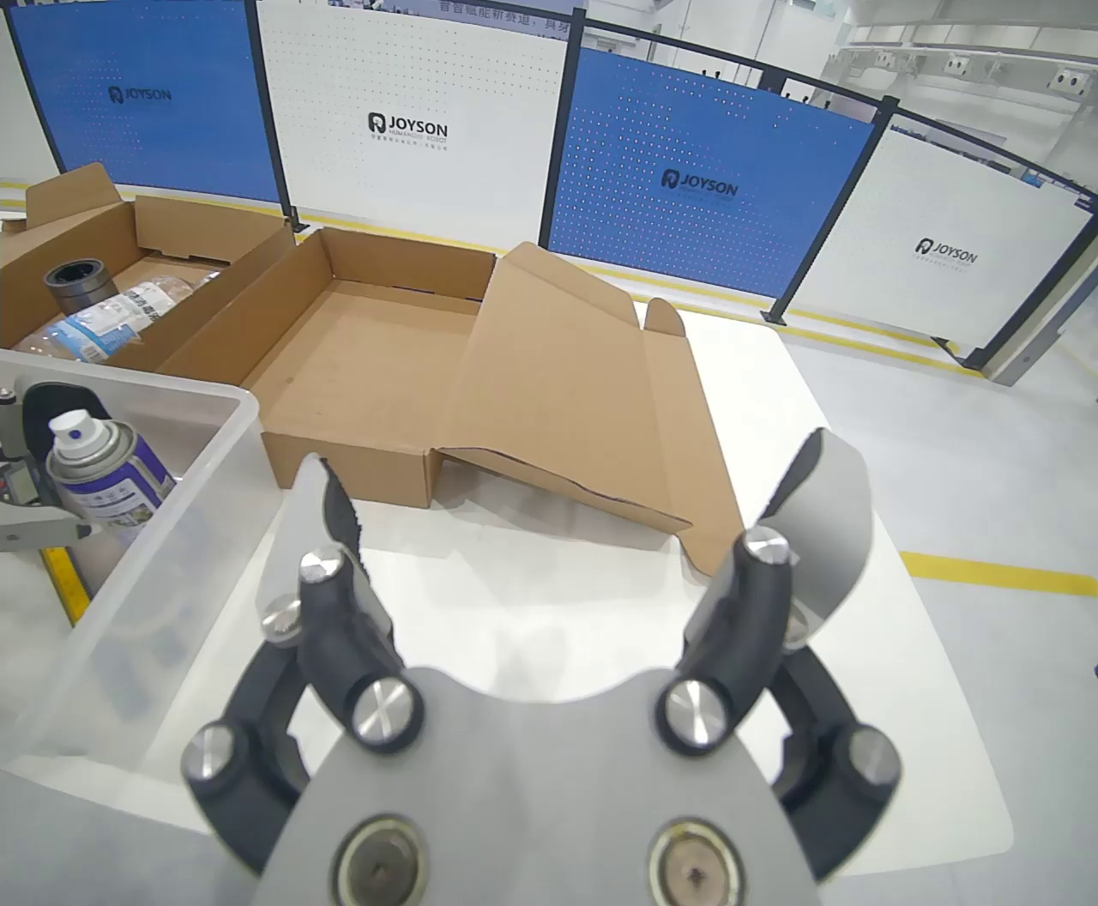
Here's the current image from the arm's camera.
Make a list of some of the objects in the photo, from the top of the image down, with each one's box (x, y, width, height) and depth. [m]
white barrier panel: [259, 3, 307, 246]; 2.016 m
blue barrier panel: [549, 49, 322, 248]; 2.082 m
white barrier panel: [793, 130, 296, 217]; 2.121 m
open cardboard box: [159, 228, 583, 346]; 0.429 m
translucent plastic bin: [0, 350, 281, 420]; 0.246 m

